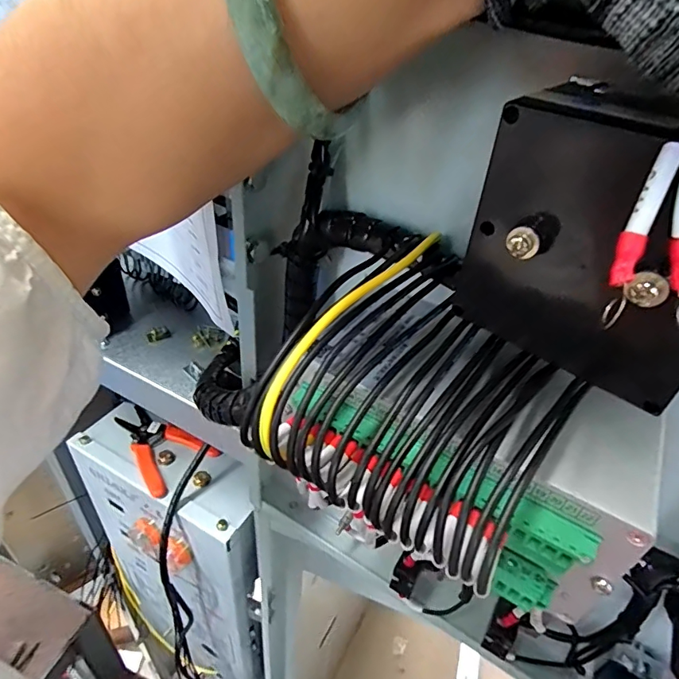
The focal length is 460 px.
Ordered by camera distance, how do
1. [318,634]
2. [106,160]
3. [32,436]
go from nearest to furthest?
1. [106,160]
2. [32,436]
3. [318,634]

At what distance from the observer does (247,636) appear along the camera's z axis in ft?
2.384

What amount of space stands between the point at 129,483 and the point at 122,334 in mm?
196

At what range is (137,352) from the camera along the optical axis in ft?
1.663

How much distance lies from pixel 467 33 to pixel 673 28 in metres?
0.095

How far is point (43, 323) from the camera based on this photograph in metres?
0.179

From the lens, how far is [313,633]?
3.379ft

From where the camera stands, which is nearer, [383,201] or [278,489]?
[383,201]

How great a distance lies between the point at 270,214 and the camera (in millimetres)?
259

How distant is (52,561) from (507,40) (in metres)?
2.039

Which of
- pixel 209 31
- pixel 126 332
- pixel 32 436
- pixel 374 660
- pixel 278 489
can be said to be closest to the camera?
pixel 209 31

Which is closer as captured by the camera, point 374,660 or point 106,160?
point 106,160

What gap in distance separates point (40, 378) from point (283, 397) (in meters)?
0.100

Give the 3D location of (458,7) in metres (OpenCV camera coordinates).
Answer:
(0.030, -0.082, 0.115)

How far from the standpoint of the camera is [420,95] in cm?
18.7

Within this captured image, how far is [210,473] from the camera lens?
58.4 cm

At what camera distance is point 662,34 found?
8.9 cm

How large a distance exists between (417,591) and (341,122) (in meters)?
0.332

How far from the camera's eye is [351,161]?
0.724 feet

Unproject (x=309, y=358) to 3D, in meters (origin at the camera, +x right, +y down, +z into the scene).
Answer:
(-0.010, 0.007, 0.161)

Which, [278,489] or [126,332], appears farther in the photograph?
[126,332]

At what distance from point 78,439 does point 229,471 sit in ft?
0.668

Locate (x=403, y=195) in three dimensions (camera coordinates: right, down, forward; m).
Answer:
(0.030, -0.067, 0.216)
